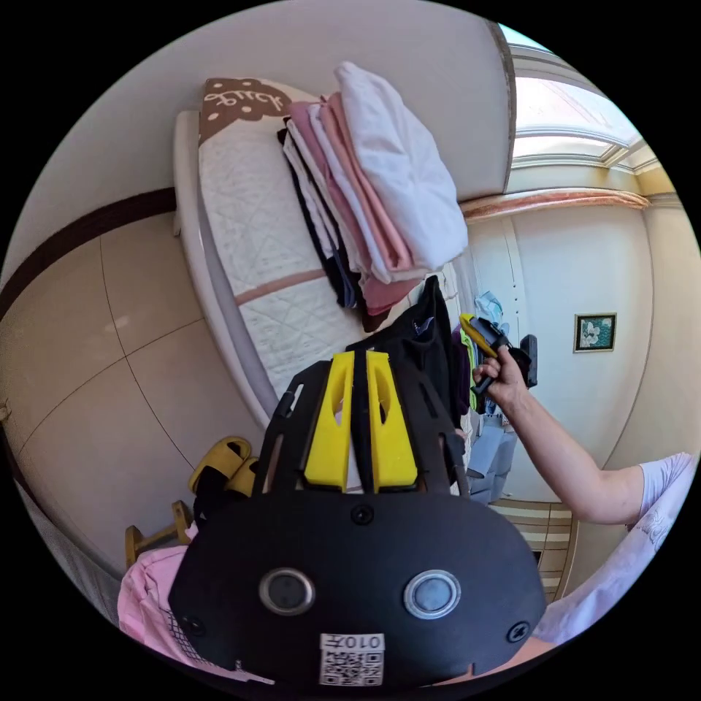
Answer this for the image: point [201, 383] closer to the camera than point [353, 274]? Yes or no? No.
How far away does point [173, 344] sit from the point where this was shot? The camera is 52.2cm from point [173, 344].
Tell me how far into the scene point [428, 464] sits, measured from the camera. That's 6.3cm.
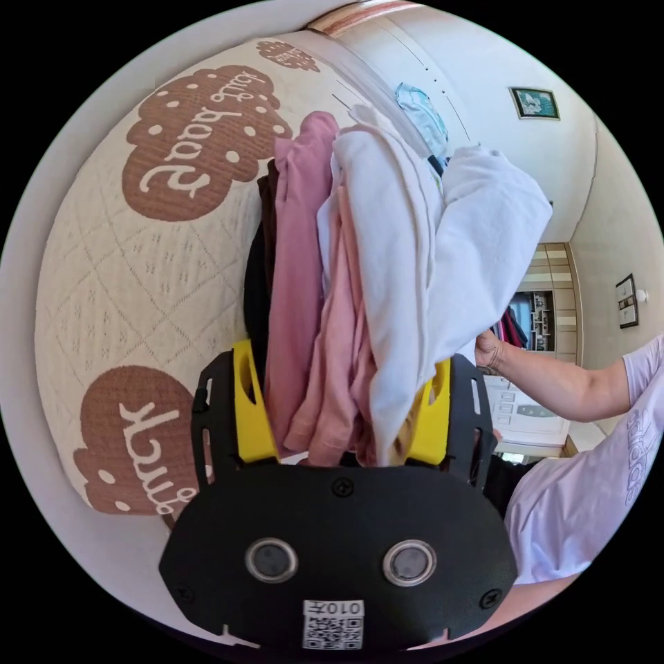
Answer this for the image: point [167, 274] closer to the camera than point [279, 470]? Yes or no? No.
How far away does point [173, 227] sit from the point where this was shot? The camera is 10.0cm from point [173, 227].
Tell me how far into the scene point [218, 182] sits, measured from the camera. That's 11.8cm.
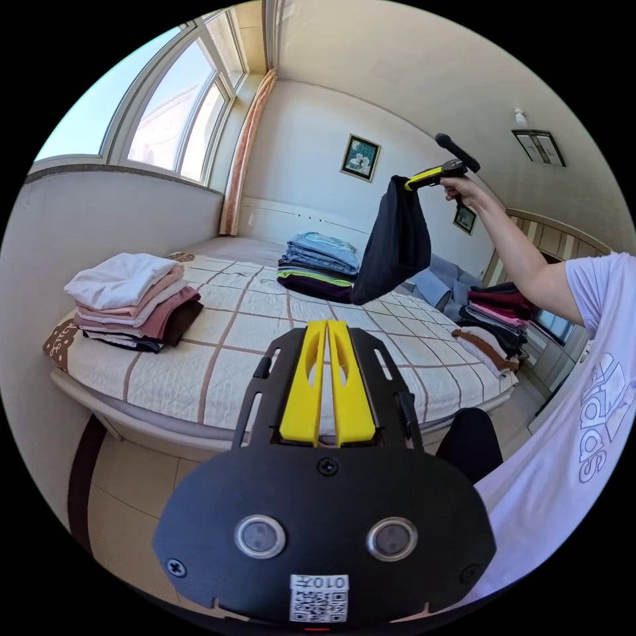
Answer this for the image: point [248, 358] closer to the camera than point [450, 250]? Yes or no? Yes.
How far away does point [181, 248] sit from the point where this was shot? The camera is 113.2cm from point [181, 248].
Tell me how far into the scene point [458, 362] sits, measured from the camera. That's 62.1cm.
